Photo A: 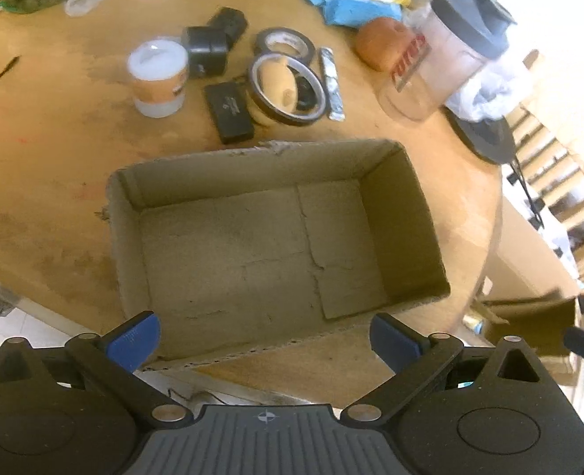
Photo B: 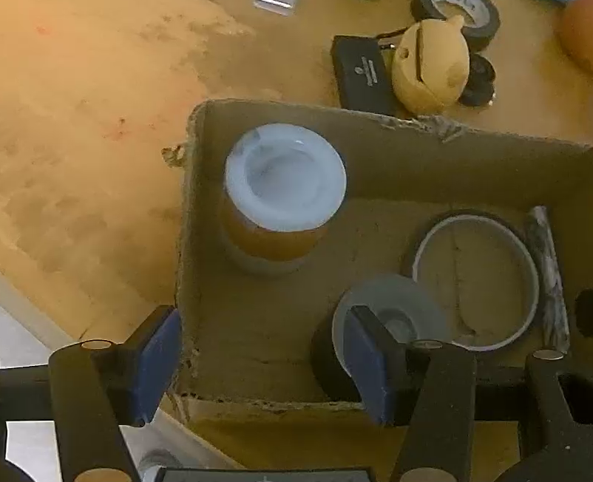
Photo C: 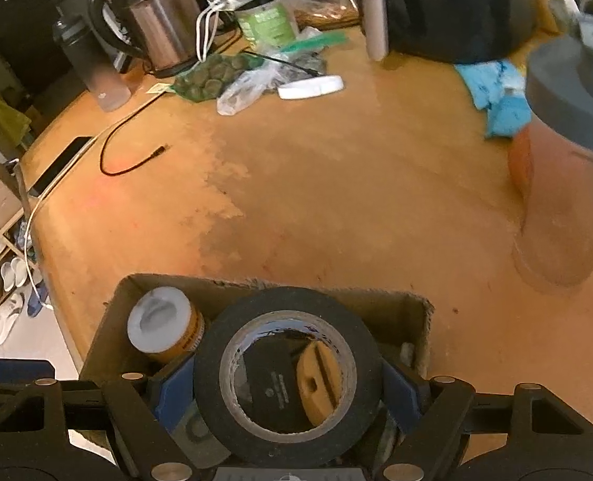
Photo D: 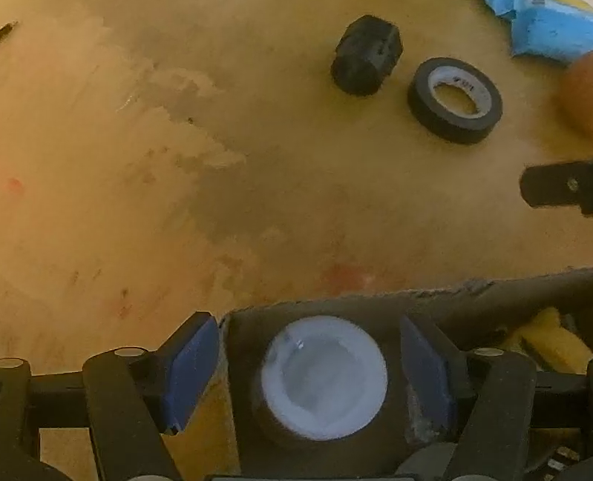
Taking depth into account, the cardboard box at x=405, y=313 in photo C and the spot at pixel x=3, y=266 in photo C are 216.3 cm apart.
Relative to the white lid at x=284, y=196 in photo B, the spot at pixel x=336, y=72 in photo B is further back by 11.0 cm.
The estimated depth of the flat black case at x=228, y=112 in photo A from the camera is 29.7 cm.
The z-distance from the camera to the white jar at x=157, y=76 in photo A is 24.1 cm.
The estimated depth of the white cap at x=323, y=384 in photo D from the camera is 22.7 cm.
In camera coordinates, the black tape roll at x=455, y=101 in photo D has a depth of 40.5 cm.
